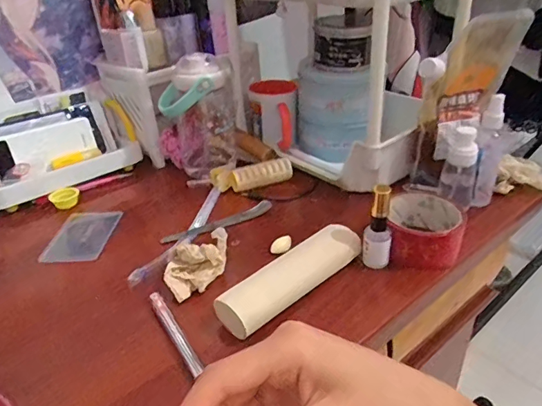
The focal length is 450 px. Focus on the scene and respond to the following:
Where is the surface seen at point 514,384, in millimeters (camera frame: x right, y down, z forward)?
(683, 510, 1265)

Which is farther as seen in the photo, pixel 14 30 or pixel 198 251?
pixel 14 30

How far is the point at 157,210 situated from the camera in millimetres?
766

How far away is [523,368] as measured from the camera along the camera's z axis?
136.4cm

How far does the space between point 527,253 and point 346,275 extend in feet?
4.720

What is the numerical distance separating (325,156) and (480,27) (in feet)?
0.903

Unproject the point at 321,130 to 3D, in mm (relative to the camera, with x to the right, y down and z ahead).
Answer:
(78, -112, 689)

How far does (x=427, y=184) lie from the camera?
0.608m

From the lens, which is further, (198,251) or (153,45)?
(153,45)

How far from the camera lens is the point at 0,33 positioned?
63.2 centimetres

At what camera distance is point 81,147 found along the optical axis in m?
0.684

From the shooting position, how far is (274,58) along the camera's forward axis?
1059mm

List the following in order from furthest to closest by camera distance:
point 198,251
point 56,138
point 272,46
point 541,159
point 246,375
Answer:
point 541,159, point 272,46, point 56,138, point 198,251, point 246,375

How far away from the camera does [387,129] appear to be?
0.776m

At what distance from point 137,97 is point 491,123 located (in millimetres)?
491

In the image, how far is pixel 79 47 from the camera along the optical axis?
713 millimetres

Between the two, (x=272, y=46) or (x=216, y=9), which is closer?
(x=216, y=9)

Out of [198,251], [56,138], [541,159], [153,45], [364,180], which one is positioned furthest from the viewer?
[541,159]

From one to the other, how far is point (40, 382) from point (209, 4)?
68.0cm

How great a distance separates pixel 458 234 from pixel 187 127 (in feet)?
1.284

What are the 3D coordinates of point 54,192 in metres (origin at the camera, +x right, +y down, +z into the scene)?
(-0.297, -0.015, 0.617)

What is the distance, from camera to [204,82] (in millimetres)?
586

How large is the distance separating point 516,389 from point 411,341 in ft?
3.124
